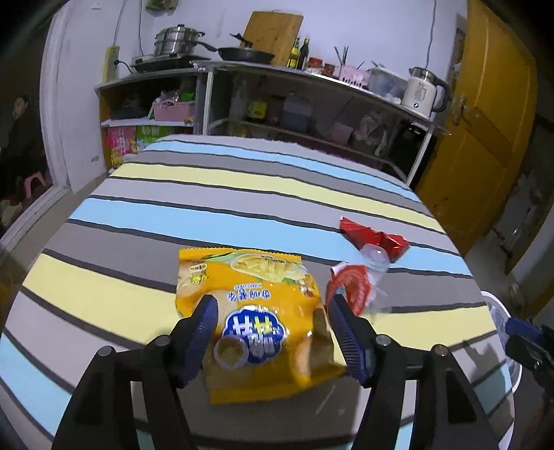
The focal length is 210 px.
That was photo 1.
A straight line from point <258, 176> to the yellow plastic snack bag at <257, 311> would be 8.4 inches long.
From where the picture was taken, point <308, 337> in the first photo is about 4.9 inches away.
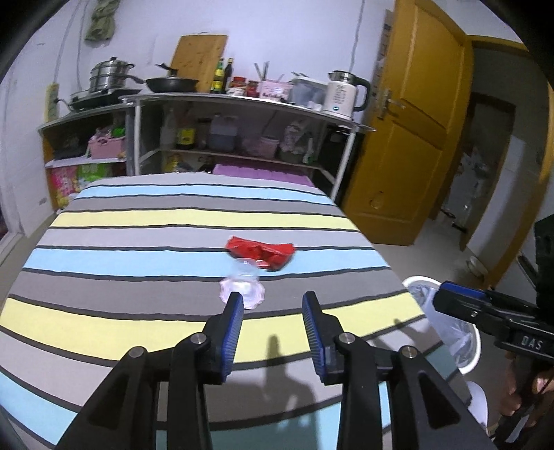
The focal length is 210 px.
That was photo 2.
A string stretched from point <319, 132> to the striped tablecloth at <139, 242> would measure 50.8 inches.
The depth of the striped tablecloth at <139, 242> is 9.6 inches.
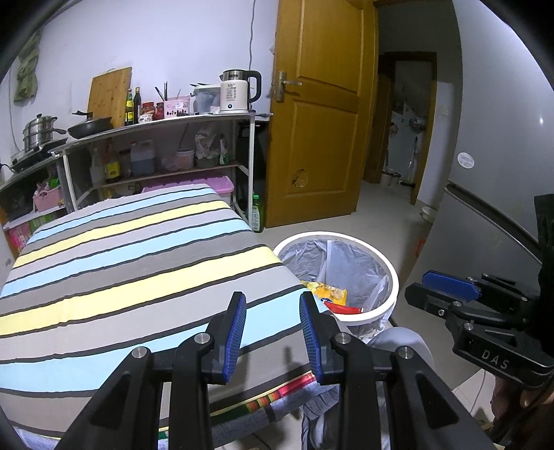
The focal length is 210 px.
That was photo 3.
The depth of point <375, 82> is 43.5 inches.
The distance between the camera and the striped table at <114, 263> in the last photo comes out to 10.5 inches.
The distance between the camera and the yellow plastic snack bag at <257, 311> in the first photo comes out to 5.1 inches.
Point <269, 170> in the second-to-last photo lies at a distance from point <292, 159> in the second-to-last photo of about 6.0 inches.
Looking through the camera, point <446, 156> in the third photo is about 63.3 inches away.
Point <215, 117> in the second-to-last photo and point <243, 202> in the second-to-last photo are 35.7 inches apart.
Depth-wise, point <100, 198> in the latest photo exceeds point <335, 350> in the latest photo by 38.0 inches.
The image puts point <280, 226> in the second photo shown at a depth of 13.5 inches.
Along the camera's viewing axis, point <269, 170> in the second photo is 46.0 inches out.
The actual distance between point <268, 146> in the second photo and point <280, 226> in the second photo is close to 37.2 inches.
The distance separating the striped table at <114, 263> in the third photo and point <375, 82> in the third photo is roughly 69.9 inches.
